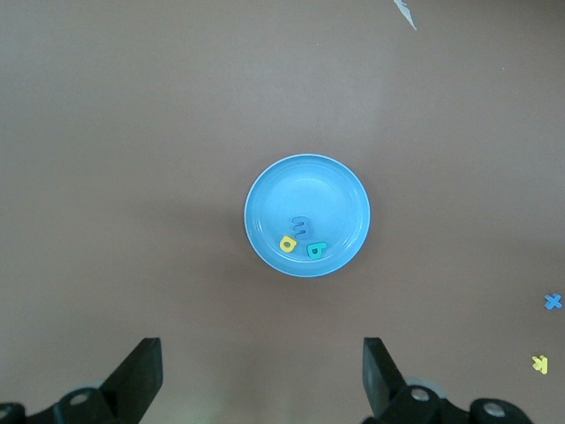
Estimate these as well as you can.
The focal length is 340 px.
### Should the TCP slide left or right to align with the blue plate at column 300, row 181? Answer in JSON.
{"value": "right"}

### In the direction the gripper is pointing, how far off is the blue plate at column 300, row 181 (cm)? Answer in JSON.
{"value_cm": 39.0}

### On the wrist camera, does the arm need to shift up or down to be pointed dead at the blue plate at column 300, row 181? Answer in JSON.
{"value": "up"}

